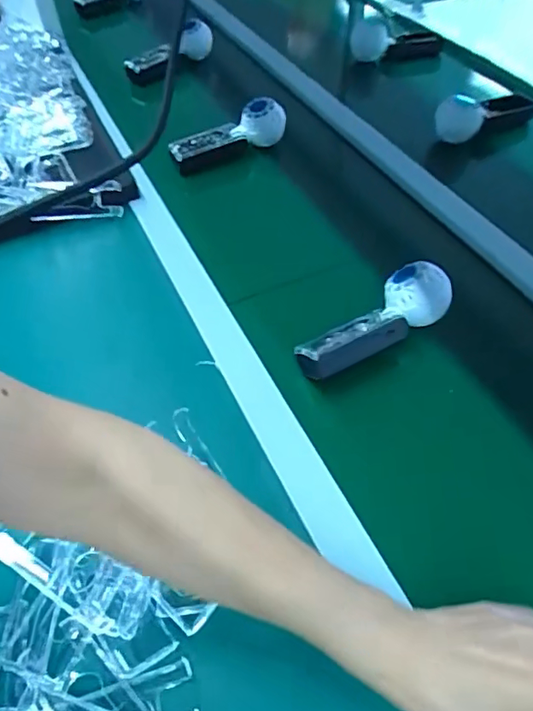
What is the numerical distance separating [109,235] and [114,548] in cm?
46.3

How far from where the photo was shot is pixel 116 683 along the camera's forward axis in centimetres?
33.6

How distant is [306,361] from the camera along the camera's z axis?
0.474 meters

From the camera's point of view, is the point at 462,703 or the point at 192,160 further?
the point at 192,160

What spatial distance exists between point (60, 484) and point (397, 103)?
3.511 feet

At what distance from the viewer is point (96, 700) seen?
33.1cm

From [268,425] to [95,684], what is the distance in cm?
22.6

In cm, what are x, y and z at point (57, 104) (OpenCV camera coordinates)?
(-32.1, -38.5, 79.4)

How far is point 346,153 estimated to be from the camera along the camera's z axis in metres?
0.894

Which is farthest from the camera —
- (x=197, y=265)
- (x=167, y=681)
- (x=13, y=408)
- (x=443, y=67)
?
(x=443, y=67)

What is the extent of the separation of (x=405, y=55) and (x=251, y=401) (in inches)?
31.25

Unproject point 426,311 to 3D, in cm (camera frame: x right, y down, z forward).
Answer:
(15.3, -4.2, 49.1)

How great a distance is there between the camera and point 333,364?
0.460 metres

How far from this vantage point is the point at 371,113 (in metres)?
1.143

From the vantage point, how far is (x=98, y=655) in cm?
34.4

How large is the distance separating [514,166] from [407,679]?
0.805 metres

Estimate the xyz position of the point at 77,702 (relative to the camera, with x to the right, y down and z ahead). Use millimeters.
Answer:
(-121, 222, 328)

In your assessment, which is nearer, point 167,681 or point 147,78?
point 167,681

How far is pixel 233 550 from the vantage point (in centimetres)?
25.8

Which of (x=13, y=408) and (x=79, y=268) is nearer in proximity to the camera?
(x=13, y=408)

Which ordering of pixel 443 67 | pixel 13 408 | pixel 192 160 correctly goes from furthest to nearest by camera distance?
pixel 443 67 > pixel 192 160 > pixel 13 408

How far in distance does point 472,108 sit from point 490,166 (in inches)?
5.34

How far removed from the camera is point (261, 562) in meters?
0.259
